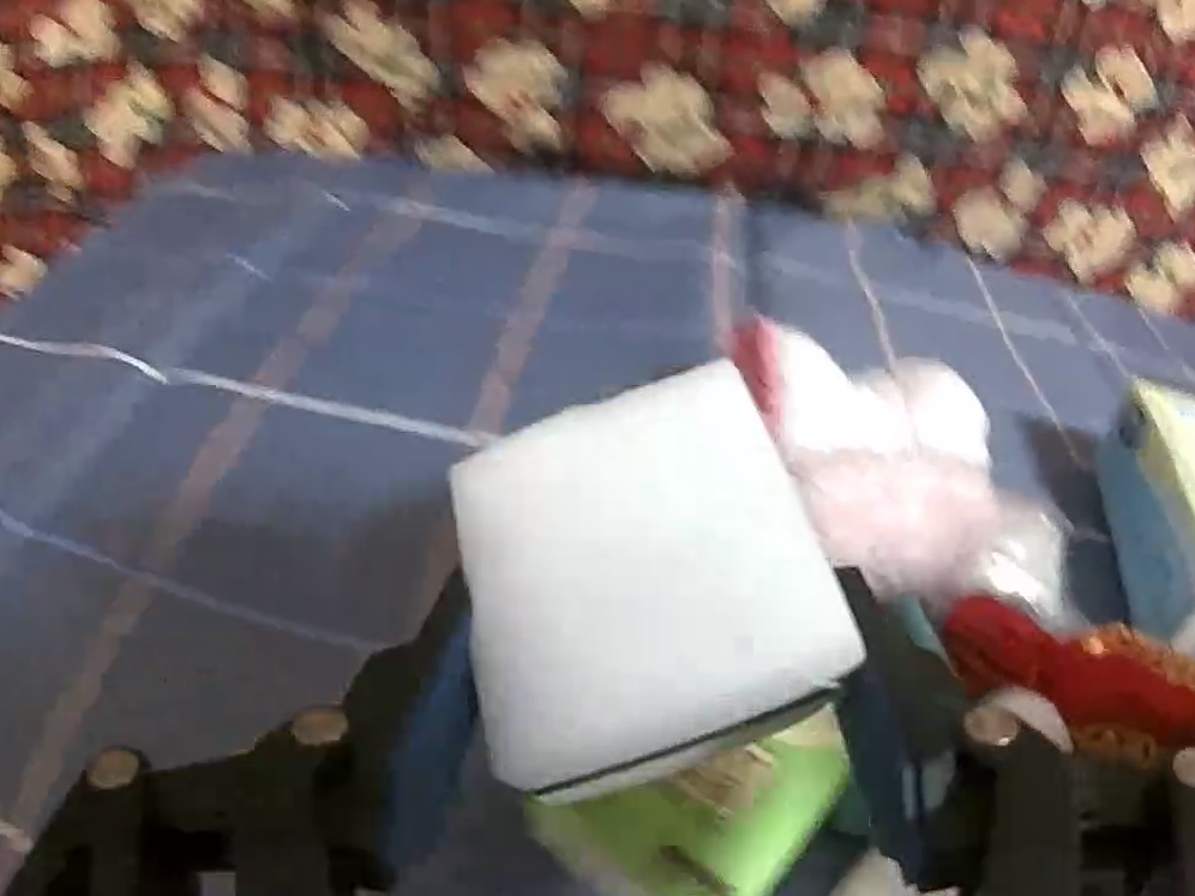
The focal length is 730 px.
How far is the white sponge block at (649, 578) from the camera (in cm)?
10.5
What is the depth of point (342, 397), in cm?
25.9
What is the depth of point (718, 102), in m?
0.429
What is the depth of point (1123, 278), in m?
0.507
